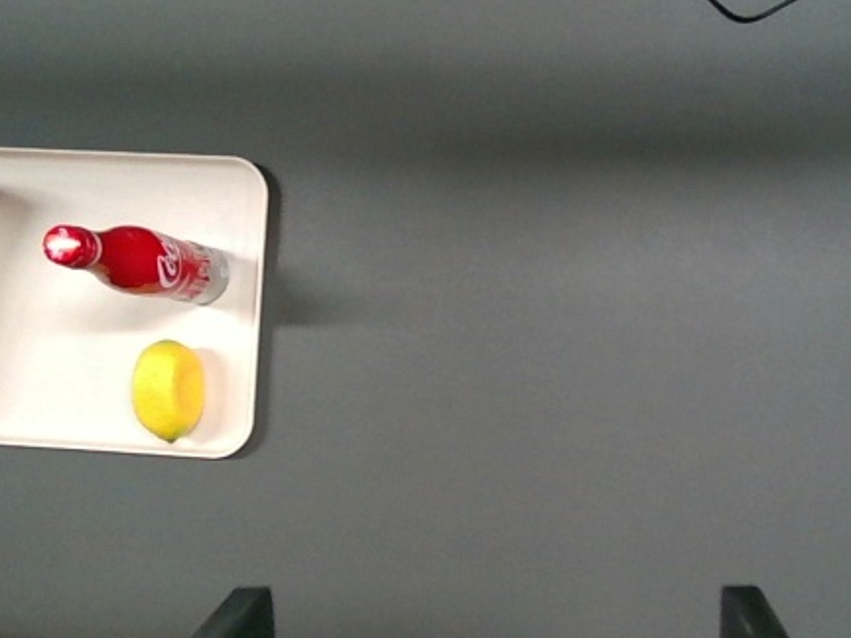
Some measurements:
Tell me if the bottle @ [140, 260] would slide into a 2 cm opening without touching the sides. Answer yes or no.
No
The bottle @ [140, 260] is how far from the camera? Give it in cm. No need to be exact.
55 cm
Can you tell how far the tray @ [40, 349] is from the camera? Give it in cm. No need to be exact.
69 cm
